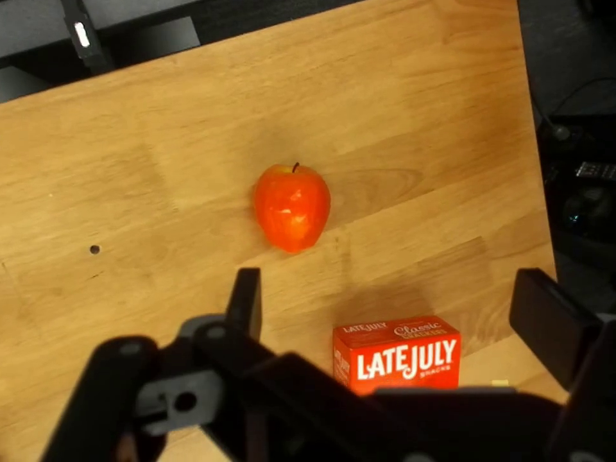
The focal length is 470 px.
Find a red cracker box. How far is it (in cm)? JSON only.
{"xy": [403, 351], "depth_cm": 51.6}
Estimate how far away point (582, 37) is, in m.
1.443
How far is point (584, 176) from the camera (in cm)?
120.6
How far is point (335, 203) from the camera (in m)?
0.522
